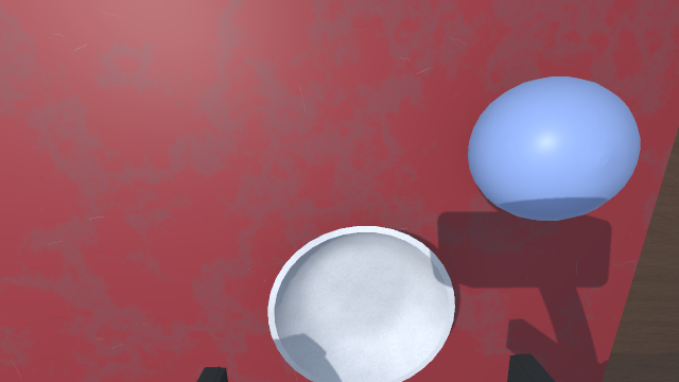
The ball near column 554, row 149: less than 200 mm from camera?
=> yes
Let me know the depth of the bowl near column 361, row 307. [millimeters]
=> ~168 mm
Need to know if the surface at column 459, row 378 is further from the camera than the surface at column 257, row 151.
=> yes
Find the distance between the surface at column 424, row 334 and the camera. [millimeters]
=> ~163 mm
